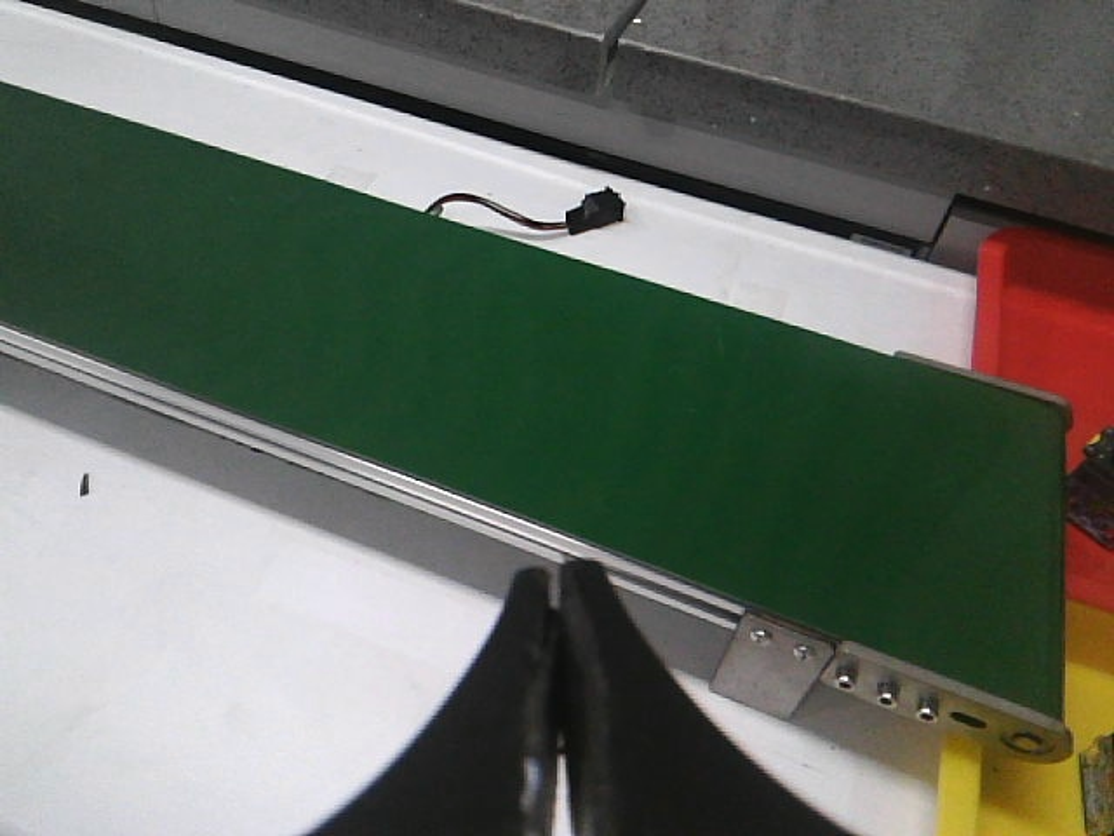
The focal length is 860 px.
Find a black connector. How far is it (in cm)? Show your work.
Pixel: (601, 209)
Endpoints: (566, 219), (623, 202)
Size in the image = sqrt((623 - 566)^2 + (219 - 202)^2) = 59 px
True size: about 3.9 cm
Depth = focal length * true size / size in the image = 860 * 3.9 / 59 = 56.8 cm
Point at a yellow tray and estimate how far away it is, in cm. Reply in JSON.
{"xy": [993, 793], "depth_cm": 33.9}
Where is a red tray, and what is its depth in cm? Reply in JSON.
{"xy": [1046, 283], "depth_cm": 52.2}
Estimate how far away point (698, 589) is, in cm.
31.5
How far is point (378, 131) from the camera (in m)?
0.603
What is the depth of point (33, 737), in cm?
33.2
